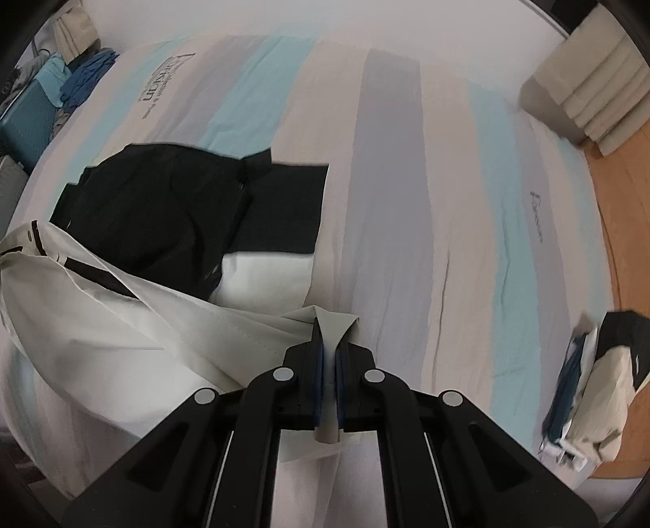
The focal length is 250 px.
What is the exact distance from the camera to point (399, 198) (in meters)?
0.384

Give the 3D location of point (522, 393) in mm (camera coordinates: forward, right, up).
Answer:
(292, 319, -213)

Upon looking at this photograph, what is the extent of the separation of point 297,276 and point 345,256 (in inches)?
3.81

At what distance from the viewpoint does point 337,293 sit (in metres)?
0.329

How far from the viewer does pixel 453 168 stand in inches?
16.59

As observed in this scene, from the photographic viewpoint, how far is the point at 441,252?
0.370 m

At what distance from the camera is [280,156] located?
0.370m

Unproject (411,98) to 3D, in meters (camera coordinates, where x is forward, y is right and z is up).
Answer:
(0.461, 0.181, 0.384)

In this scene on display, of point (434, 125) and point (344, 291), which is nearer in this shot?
point (344, 291)

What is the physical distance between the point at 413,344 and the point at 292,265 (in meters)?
0.191

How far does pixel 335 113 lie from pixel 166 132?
330 millimetres

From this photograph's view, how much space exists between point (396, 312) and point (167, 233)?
0.303m

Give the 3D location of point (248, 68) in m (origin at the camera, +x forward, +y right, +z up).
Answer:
(0.424, -0.192, 0.457)

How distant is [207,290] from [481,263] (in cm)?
41.3

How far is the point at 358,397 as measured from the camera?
7.1 cm

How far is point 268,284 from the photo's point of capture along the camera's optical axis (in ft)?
0.862

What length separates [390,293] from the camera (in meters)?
0.341

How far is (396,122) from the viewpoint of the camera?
0.431 meters

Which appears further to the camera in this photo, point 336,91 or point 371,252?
point 336,91

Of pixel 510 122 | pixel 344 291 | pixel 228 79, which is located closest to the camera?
pixel 344 291

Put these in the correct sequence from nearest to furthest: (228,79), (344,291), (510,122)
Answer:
(344,291) → (228,79) → (510,122)

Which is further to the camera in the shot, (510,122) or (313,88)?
(510,122)

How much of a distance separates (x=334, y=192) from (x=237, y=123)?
22.9 cm
